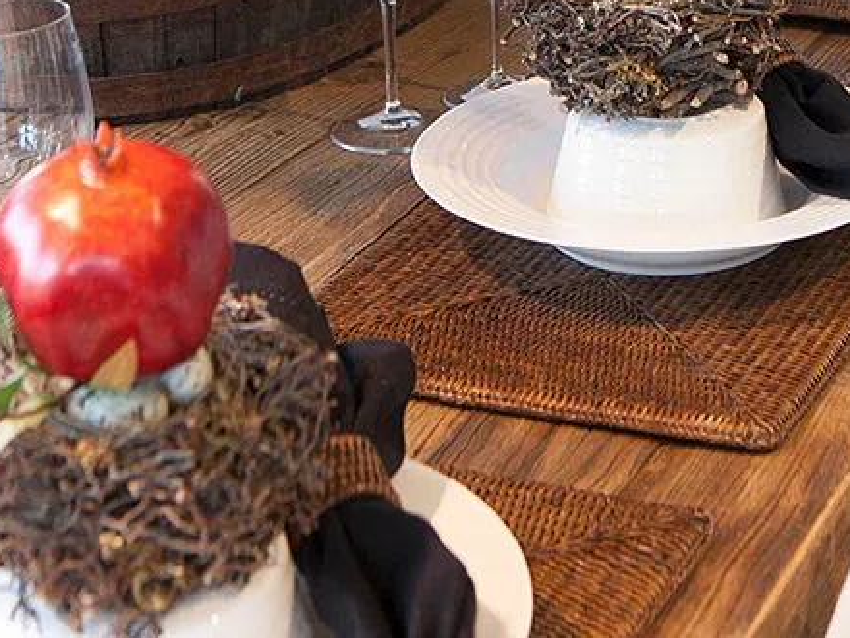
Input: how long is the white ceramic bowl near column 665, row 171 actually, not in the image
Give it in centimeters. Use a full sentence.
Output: The estimated length of the white ceramic bowl near column 665, row 171 is 13 centimetres.
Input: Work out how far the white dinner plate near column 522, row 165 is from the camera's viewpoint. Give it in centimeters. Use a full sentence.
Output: The depth at the white dinner plate near column 522, row 165 is 192 centimetres.
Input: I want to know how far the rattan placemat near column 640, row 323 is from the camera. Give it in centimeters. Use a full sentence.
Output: The rattan placemat near column 640, row 323 sits 179 centimetres from the camera.
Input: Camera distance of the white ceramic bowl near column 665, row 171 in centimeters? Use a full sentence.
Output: The distance from the camera to the white ceramic bowl near column 665, row 171 comes out to 182 centimetres.
